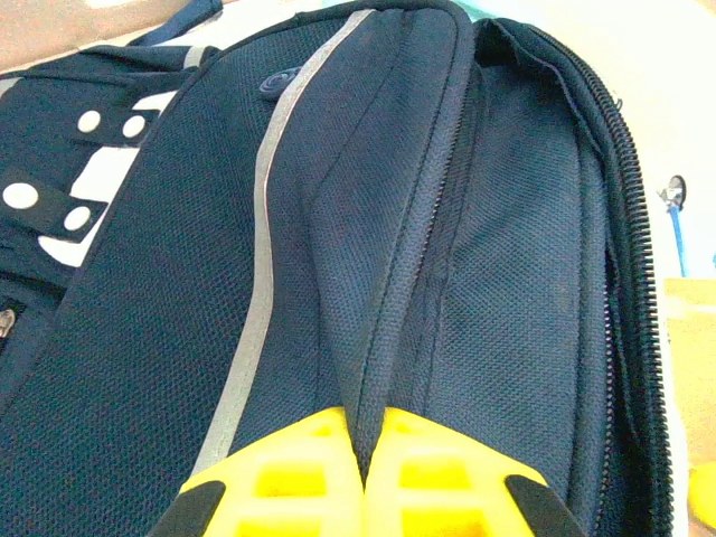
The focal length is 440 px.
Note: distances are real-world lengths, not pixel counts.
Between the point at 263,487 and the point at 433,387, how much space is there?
1.75 inches

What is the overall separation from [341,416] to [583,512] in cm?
5.2

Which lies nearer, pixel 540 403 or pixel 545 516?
pixel 545 516

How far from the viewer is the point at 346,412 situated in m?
0.082

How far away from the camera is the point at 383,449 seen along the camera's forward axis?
72 millimetres

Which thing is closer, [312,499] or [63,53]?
[312,499]

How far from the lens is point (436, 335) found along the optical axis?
101 mm

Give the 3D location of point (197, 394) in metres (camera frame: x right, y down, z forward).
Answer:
(-0.047, 0.037, 0.127)

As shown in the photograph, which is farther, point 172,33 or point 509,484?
point 172,33

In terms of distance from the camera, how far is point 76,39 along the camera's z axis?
38.8 cm

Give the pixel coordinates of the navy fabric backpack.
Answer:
(168, 280)

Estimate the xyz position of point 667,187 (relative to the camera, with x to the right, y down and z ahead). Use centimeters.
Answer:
(35.5, -9.1, 50.2)

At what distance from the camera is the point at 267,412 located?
11.0cm

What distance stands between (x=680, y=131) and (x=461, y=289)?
560mm

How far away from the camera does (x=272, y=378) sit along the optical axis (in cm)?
11.3

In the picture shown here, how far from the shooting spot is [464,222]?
0.383ft

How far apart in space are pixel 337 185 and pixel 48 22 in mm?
401

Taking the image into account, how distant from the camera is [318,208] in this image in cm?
11.5
